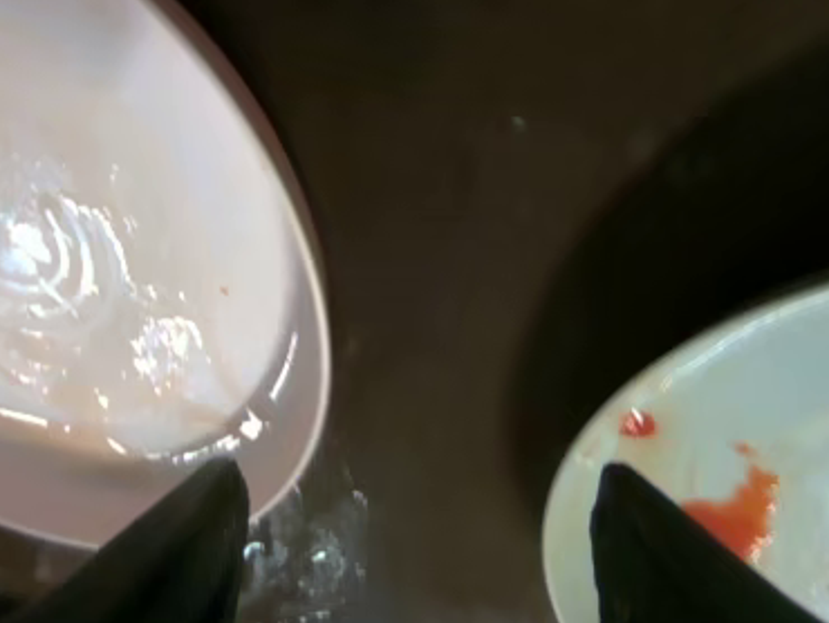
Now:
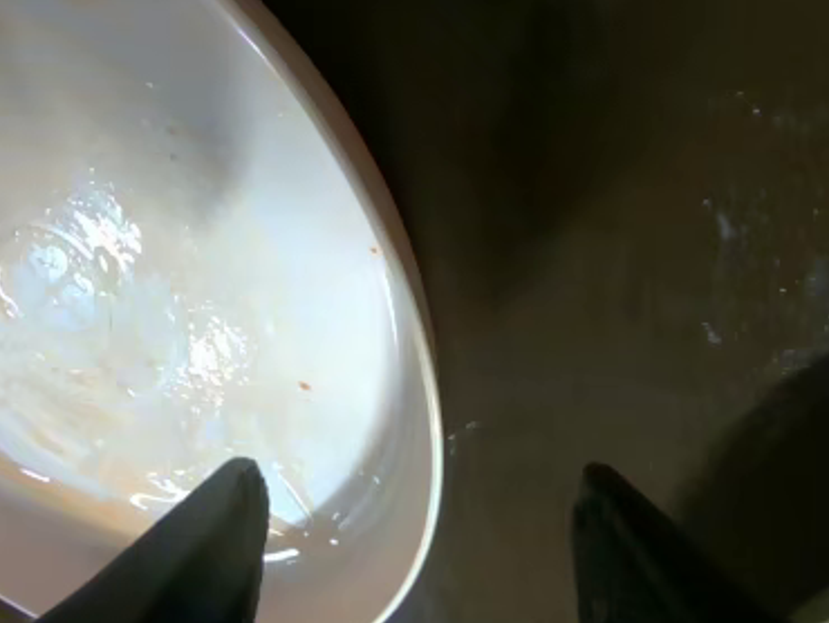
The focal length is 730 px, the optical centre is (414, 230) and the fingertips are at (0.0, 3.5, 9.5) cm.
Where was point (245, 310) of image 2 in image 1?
[166, 232]
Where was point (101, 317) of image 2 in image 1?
[50, 257]
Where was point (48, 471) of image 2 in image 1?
[19, 406]
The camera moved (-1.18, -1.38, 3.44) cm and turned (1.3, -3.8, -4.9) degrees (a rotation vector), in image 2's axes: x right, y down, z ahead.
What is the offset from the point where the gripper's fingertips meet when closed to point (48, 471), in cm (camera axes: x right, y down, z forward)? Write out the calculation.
Match in image 1: (19, 406)
Lens distortion: small
Corrected for the turn = (19, 406) rotated by (-1.3, 3.8, 4.9) degrees = (64, 386)
Shift in y = 386 - 471 = -85 px
Pixels from centre = 386 - 230 = 156 px
Depth = (focal length * move down - pixels from centre * move ahead) / shift = (730 * (-1.38) - 156 * 3.44) / (-85) = (-1007.4 - 536.64) / (-85) = -1544.04 / (-85) = 18.2 cm
Right of the camera = (x - centre x) * depth / focal length = (48 - 414) * 18.2 / 730 = -9.1 cm
Down from the camera = (y - centre y) * depth / focal length = (471 - 230) * 18.2 / 730 = 6.0 cm
From the fingertips = (right, down, depth) - fingertips = (-9.1, 6.0, 18.2) - (0.0, 3.5, 9.5) = (-9.1, 2.5, 8.7) cm
If I closed now, would that point be between the fingertips? no
